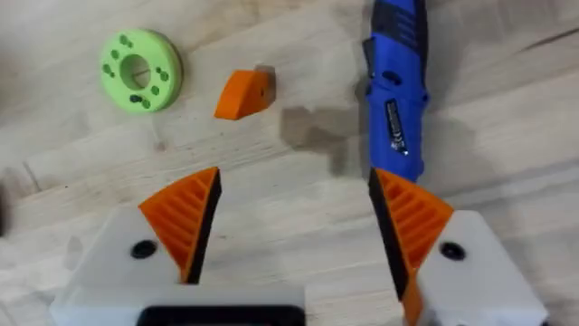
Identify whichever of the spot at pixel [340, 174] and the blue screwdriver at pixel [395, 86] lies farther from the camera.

the spot at pixel [340, 174]

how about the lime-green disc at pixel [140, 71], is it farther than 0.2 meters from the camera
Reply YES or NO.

YES

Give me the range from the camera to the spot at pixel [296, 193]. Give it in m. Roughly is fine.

0.37 meters

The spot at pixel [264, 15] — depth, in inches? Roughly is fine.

13 inches

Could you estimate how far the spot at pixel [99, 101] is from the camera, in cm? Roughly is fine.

39 centimeters

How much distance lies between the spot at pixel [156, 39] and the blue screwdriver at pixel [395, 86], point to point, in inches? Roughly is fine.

10 inches

